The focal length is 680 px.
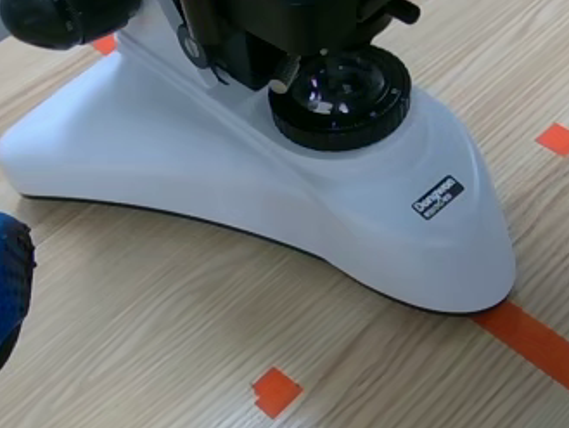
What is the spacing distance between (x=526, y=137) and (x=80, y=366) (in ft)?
0.896

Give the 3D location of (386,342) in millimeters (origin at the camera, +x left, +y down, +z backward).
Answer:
(-48, 60, -320)

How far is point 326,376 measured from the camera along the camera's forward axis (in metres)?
0.313

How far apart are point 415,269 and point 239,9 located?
14.5cm

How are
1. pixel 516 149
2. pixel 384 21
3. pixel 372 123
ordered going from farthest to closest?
pixel 516 149, pixel 372 123, pixel 384 21

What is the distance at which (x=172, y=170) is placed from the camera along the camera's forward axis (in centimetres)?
34.4

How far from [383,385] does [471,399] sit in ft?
0.126

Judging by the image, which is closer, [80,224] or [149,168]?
[149,168]

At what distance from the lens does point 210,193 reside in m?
0.342

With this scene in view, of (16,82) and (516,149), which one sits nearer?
(516,149)

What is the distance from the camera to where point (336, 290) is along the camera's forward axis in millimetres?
343

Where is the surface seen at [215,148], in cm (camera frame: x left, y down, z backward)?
(3.4, -3.2, -33.5)

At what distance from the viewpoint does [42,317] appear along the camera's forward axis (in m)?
0.357

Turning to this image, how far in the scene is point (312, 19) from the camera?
0.188 m

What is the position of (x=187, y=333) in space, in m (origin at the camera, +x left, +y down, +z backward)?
(0.049, 0.060, -0.338)

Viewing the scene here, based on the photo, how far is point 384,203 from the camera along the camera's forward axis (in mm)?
298

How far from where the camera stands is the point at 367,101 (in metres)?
0.303

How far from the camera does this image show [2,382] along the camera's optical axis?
0.334 metres

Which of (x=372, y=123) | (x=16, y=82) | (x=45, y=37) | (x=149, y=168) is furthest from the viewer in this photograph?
(x=16, y=82)

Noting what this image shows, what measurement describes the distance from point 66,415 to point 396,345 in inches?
6.33

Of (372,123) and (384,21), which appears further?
(372,123)

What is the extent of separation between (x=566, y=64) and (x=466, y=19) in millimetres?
76

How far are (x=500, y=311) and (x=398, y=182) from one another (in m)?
0.082
